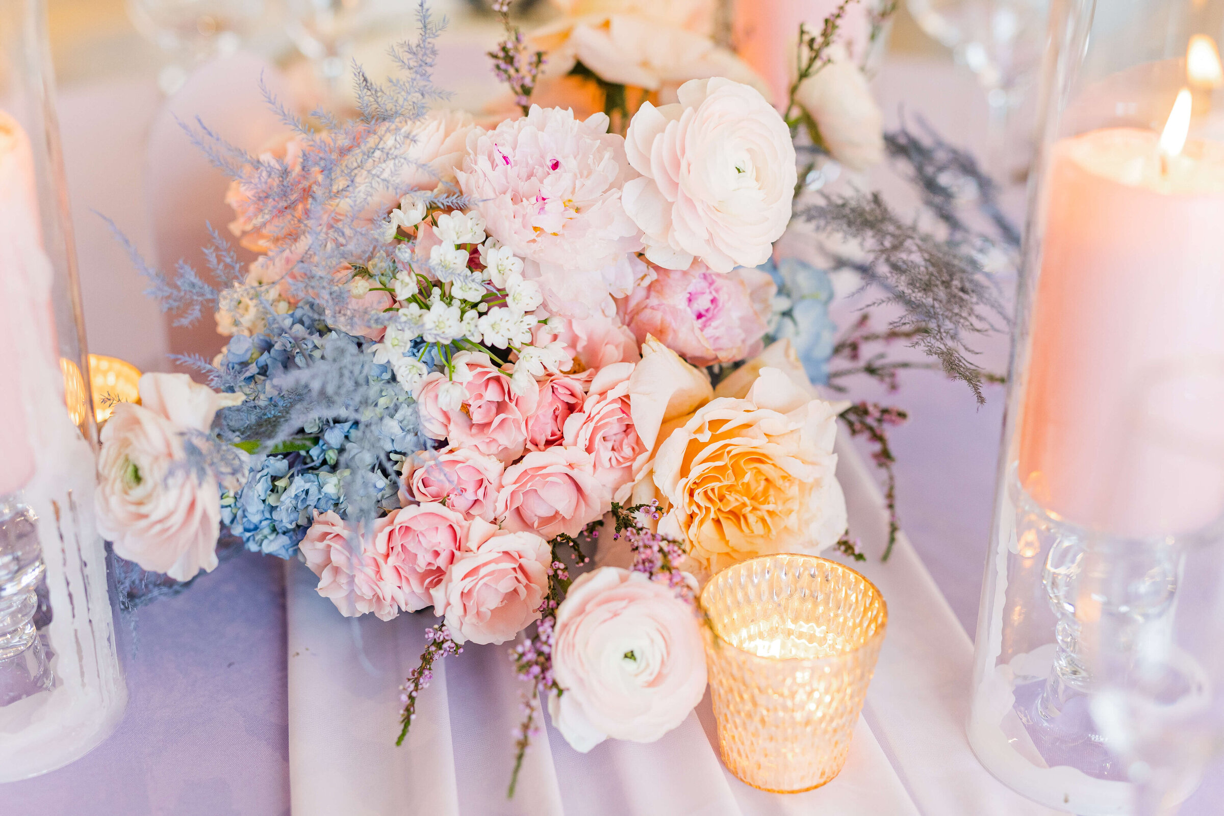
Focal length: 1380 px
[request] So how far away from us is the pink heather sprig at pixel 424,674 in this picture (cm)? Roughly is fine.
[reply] 48 centimeters.
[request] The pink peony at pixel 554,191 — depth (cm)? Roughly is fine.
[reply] 48 centimeters.
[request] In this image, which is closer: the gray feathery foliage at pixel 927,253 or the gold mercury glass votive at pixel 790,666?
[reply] The gold mercury glass votive.
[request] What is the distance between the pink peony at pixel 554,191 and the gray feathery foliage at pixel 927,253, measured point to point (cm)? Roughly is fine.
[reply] 21 centimeters.
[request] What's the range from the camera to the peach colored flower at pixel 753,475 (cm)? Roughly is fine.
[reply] 51 centimeters.
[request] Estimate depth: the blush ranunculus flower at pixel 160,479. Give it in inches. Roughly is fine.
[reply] 18 inches.
